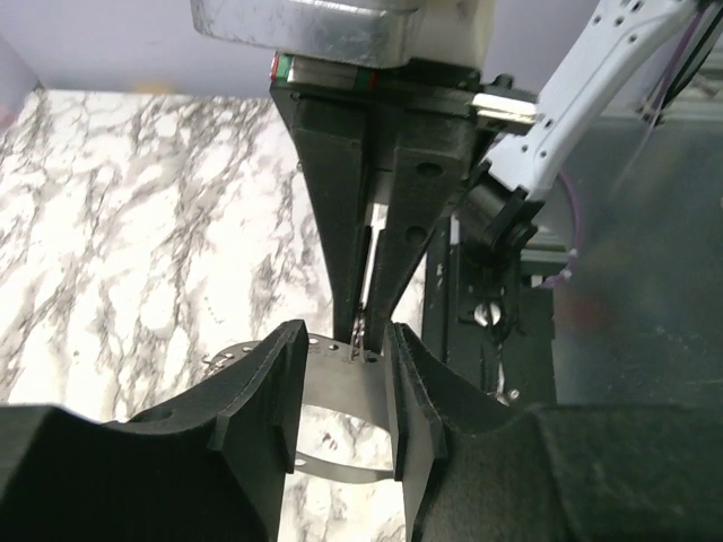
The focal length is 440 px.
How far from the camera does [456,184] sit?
5.29 inches

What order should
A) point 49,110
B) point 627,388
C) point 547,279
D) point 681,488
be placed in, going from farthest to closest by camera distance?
point 49,110 → point 547,279 → point 627,388 → point 681,488

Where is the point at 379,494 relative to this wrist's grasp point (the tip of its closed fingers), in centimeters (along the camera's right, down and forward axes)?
(2.1, 20.5, 30.3)

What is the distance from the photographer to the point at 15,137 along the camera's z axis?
720mm

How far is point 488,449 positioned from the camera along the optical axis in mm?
45

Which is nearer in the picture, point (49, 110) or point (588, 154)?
point (588, 154)

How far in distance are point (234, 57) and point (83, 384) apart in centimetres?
53.4

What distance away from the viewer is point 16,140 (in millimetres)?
717

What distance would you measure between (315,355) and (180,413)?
0.113 meters

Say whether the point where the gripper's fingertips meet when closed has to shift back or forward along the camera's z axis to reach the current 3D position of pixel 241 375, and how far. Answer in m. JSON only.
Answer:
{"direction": "back", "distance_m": 0.054}

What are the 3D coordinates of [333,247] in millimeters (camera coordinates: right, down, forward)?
(-12, -11, 167)

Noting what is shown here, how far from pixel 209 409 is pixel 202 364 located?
1.592 ft

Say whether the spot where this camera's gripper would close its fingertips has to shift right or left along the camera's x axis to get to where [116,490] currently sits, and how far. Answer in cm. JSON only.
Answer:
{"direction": "left", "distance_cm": 1.9}

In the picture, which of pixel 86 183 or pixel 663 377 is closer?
pixel 663 377

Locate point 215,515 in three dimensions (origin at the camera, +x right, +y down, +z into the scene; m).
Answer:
(-0.023, 0.037, 0.068)

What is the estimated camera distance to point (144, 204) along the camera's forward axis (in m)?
0.641

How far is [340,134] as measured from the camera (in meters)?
0.126

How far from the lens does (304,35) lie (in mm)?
85

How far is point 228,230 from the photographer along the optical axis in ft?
2.010

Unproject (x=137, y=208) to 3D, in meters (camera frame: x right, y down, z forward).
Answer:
(-0.332, -0.099, 0.640)

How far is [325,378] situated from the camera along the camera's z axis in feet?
0.617

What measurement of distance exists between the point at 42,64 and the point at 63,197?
291 millimetres

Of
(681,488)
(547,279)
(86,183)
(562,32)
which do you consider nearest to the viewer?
(681,488)

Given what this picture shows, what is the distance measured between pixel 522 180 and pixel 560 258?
182mm

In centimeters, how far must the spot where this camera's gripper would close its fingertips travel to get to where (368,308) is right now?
3.5

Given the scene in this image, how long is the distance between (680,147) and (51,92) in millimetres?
1034

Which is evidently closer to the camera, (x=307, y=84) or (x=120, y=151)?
(x=307, y=84)
